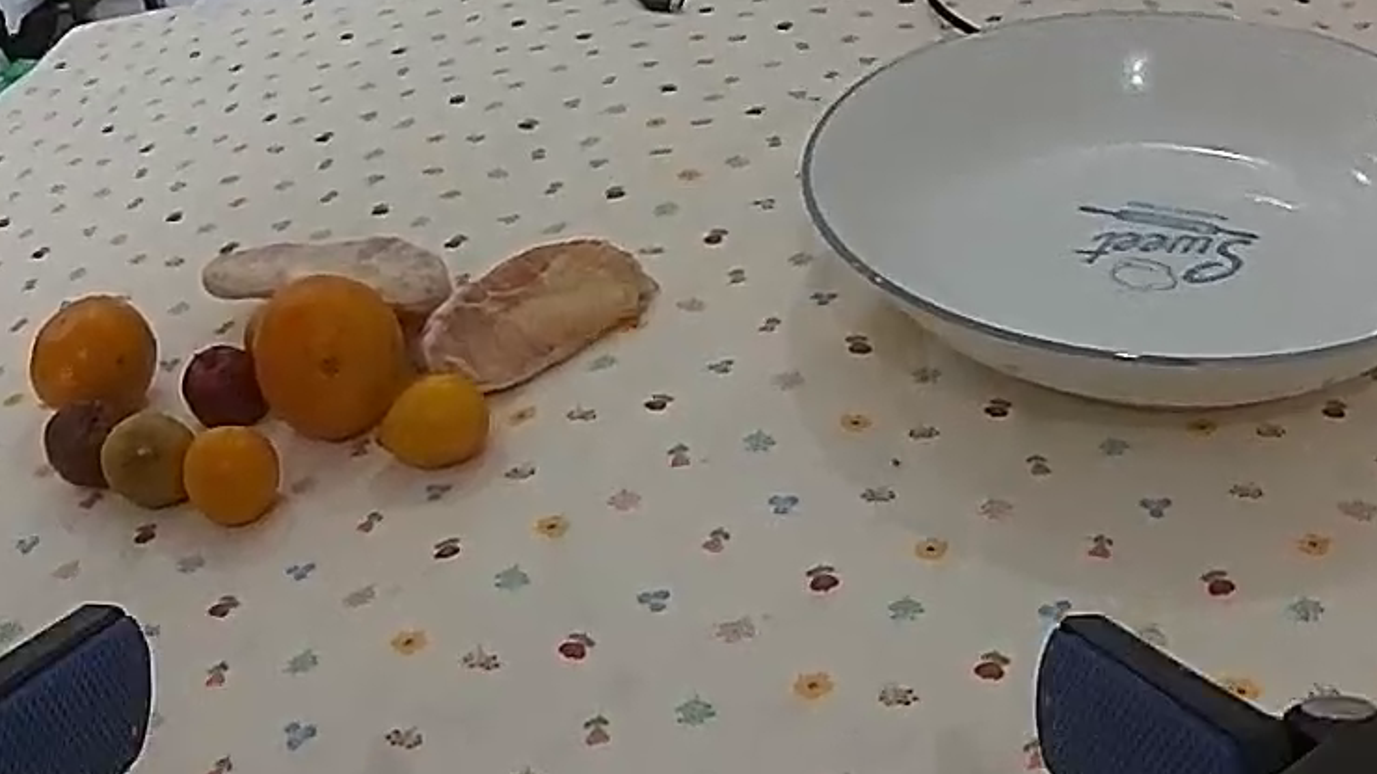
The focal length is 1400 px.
Which way along the image's horizontal axis does the small orange fruit at 324,341 need to go to meet the white bowl at 1203,214? Reply with left or right.
right
Which way, up or down in the image, would the white bowl at 1203,214 have to slide to end up at the small orange fruit at 324,341?
down
Is the small orange fruit at 324,341 less wide than 80 millimeters? (Y/N)
Y
